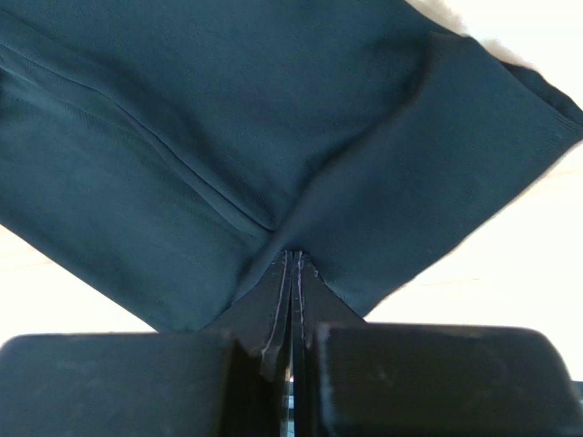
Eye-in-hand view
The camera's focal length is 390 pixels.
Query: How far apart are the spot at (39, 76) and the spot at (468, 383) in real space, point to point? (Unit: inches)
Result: 8.2 in
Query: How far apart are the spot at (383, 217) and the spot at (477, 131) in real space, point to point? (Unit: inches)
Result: 1.8 in
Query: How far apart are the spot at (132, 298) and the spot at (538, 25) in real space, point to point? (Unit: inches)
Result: 9.6 in
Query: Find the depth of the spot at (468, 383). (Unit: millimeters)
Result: 31 mm
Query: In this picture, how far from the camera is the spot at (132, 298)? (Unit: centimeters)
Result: 24.5 cm
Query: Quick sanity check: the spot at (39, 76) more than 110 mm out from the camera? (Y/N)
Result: Y
